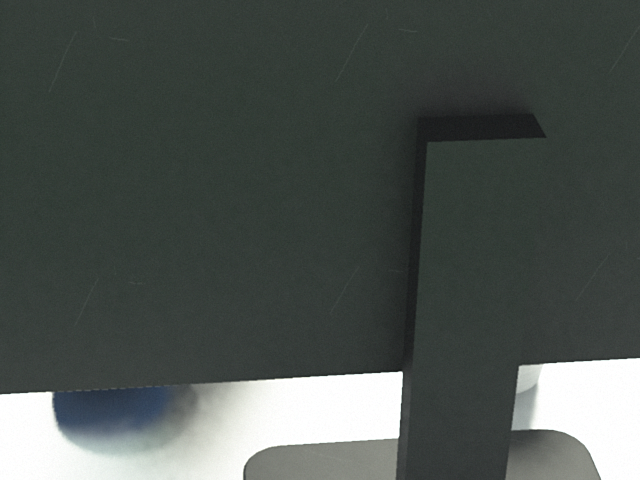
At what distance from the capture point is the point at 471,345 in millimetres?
634

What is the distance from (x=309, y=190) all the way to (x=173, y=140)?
0.070 m

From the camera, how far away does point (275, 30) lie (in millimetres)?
563

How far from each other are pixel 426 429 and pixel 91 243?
0.197m

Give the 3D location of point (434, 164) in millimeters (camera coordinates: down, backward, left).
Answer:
(-34, -577, -52)

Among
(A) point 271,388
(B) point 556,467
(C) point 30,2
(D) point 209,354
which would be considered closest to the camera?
(C) point 30,2

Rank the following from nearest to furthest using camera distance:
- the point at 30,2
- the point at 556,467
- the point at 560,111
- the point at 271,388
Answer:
1. the point at 30,2
2. the point at 560,111
3. the point at 556,467
4. the point at 271,388

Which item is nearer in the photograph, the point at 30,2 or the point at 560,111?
the point at 30,2

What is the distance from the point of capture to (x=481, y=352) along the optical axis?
0.637 meters

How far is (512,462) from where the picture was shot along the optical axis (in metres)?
0.791

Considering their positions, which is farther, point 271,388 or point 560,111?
point 271,388

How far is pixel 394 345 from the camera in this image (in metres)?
0.662

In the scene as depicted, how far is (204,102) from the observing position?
57.7 cm

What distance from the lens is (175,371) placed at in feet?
2.149

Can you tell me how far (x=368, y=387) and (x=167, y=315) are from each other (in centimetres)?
26.5

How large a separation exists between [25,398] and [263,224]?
1.033 ft

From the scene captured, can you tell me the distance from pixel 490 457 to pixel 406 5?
0.251m

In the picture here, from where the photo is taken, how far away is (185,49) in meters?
0.563

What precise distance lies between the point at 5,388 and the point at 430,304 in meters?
0.221

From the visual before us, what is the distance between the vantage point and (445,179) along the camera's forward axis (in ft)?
1.909

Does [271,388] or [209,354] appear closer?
[209,354]

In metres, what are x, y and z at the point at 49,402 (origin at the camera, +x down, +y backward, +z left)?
(0.109, -0.850, 0.181)

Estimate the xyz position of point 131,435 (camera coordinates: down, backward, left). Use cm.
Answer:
(12.7, -82.3, 12.2)
